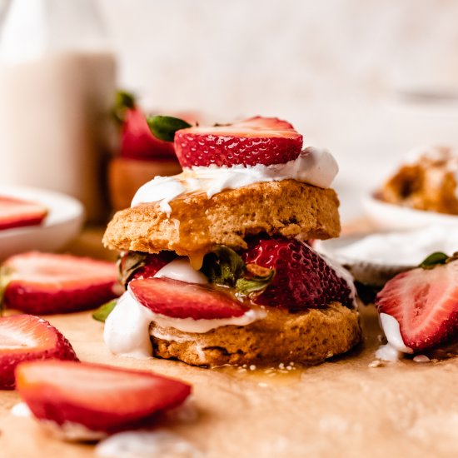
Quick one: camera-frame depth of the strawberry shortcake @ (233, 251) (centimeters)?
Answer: 33.4 centimeters
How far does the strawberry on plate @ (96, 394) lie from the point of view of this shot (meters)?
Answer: 0.286 meters
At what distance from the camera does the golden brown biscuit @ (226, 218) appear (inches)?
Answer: 13.1 inches
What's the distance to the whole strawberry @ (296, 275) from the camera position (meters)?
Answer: 0.337 meters
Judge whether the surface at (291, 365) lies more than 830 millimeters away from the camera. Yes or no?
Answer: no
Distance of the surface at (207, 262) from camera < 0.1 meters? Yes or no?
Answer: no
